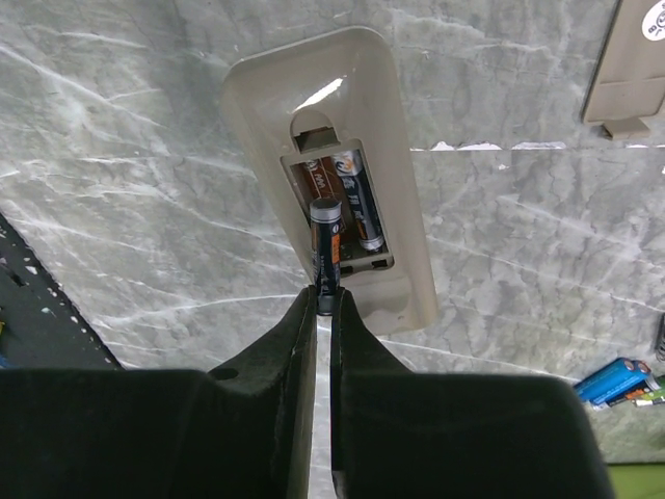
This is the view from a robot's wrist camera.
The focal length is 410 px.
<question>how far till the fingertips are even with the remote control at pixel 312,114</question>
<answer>1.6 cm</answer>
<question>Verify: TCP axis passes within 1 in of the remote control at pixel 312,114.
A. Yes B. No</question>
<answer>B. No</answer>
